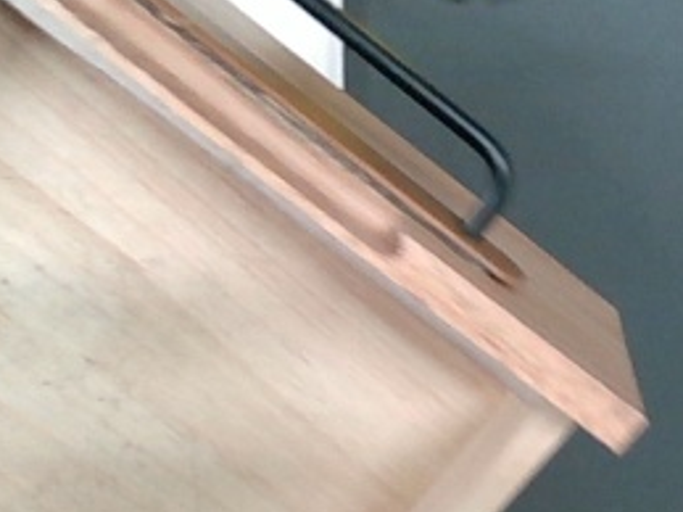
Check the photo: how much farther is the spot at pixel [557, 40] than the spot at pixel [251, 505] (cm)? Around 19.0 centimeters.
What is the distance between the spot at pixel [265, 286] and the spot at pixel [98, 325], measured point to point (cm)? Around 6.1 centimeters.
What's the range from the camera to the spot at pixel [275, 262] (cm)? Around 36.0 centimeters.
At what distance from the camera does the spot at pixel [72, 114] appear (cm)? Around 36.0 centimeters.
Distance of the spot at pixel [98, 325] from the lens (cm)? Around 37.6 centimeters.
